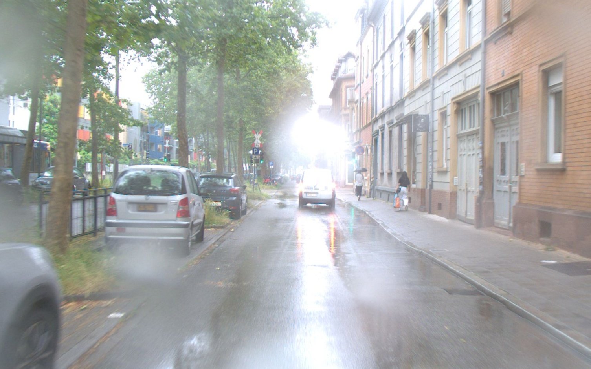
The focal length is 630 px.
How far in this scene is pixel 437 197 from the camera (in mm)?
21925

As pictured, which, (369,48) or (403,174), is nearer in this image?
(403,174)

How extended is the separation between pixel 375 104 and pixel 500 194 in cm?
2443

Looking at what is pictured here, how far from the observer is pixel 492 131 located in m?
16.4

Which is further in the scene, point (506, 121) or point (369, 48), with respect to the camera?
point (369, 48)

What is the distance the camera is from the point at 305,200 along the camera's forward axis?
2942cm

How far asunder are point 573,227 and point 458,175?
29.4 feet

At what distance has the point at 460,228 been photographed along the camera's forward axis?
17005 mm

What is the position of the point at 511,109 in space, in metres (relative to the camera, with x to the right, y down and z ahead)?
(5.25, -1.73, 15.26)

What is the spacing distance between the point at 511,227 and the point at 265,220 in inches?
321

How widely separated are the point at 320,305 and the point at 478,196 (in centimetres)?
1056

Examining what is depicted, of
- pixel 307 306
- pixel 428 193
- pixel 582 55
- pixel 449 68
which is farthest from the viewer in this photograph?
pixel 428 193

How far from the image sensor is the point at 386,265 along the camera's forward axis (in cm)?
1085

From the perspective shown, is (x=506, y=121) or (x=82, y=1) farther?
(x=506, y=121)

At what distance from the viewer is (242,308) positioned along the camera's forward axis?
283 inches

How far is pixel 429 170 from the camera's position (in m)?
24.7

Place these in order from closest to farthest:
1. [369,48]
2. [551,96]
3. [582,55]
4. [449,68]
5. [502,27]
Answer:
1. [582,55]
2. [551,96]
3. [502,27]
4. [449,68]
5. [369,48]

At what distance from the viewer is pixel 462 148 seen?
65.9 ft

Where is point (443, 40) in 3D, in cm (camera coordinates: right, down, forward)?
(517, -481, 2196)

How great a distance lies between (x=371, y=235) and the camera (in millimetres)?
38368

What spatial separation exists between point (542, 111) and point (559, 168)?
1.45m

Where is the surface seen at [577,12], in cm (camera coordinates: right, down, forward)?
(510, -296, 1126)

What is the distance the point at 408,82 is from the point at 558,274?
20193 millimetres
